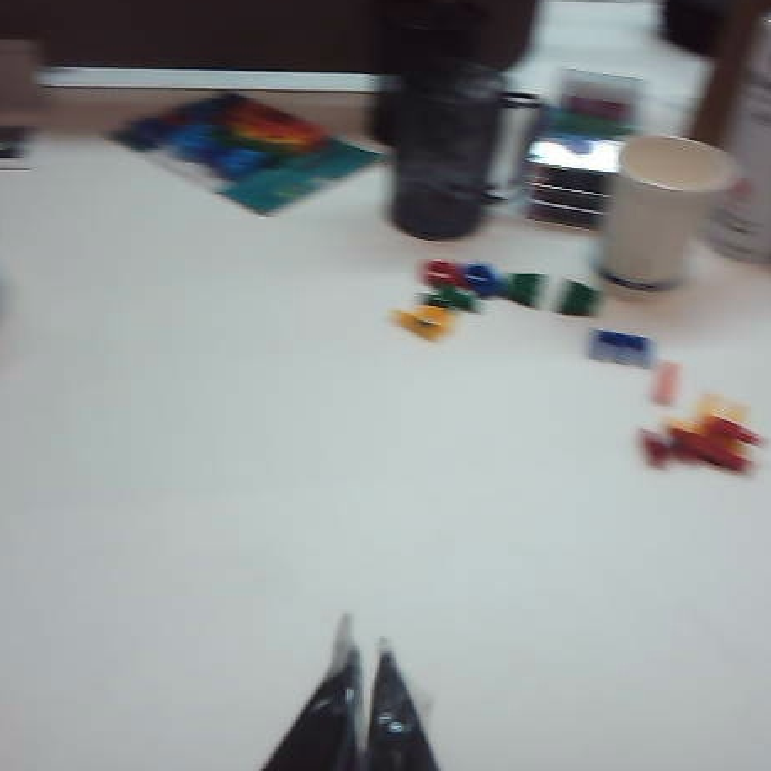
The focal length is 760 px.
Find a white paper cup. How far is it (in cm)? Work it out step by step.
Position in the image: (694, 165)
Edges: (642, 293), (684, 139)
Apparent size = sqrt((684 - 642)**2 + (293 - 139)**2) = 160 px
True size ~ 9.7 cm
Distance from the camera = focal length * true size / apparent size = 760 * 9.7 / 160 = 46.1 cm
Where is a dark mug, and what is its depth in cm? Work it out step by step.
Position in the image: (451, 106)
Edges: (412, 233), (484, 65)
Apparent size = sqrt((484 - 412)**2 + (233 - 65)**2) = 183 px
True size ~ 11.7 cm
Distance from the camera = focal length * true size / apparent size = 760 * 11.7 / 183 = 48.6 cm
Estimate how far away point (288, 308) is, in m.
0.445
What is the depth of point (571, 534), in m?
0.337
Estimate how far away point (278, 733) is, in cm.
26.1
